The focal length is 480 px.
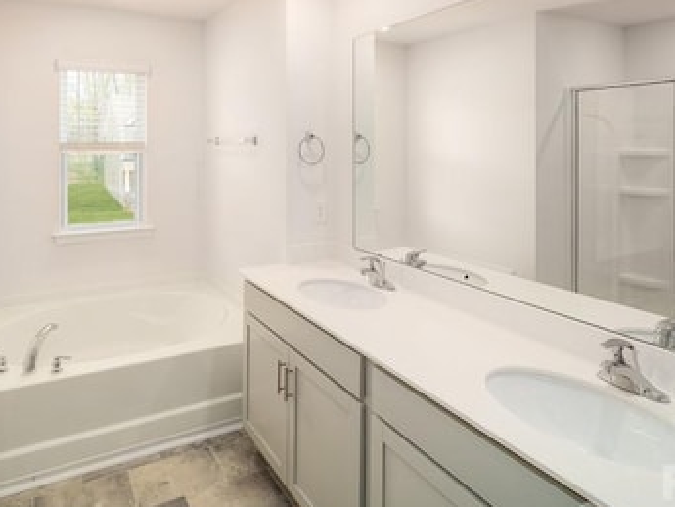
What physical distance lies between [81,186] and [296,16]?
1973mm

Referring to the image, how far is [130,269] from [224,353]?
1.31 meters

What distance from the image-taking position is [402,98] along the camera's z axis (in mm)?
2316

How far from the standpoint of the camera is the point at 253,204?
9.62 ft

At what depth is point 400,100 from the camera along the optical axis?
91.6 inches

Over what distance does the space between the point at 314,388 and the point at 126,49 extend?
2.76 meters

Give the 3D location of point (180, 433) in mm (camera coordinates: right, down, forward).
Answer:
(-848, 958, 2492)

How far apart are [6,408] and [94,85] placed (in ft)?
7.42

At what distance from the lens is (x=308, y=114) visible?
2647 millimetres

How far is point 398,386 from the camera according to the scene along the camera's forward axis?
4.90ft

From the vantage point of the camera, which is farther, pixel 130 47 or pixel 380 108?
pixel 130 47

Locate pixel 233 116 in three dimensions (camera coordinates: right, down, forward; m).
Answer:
(-0.71, -0.93, 3.11)

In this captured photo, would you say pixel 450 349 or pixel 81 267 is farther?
pixel 81 267

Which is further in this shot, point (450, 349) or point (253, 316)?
point (253, 316)

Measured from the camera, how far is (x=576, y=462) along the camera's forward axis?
1122mm

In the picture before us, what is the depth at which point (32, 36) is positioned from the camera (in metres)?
2.80

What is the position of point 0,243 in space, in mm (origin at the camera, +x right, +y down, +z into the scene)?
(-2293, -60, 2869)

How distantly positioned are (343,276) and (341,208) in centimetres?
44

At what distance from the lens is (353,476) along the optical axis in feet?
5.51

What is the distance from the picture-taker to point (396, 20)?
2290 millimetres

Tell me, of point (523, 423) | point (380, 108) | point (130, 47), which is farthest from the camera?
point (130, 47)

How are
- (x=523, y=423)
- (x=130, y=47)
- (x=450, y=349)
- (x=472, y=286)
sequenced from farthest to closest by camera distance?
(x=130, y=47) > (x=472, y=286) > (x=450, y=349) > (x=523, y=423)

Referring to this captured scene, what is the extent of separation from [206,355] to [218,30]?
228 cm
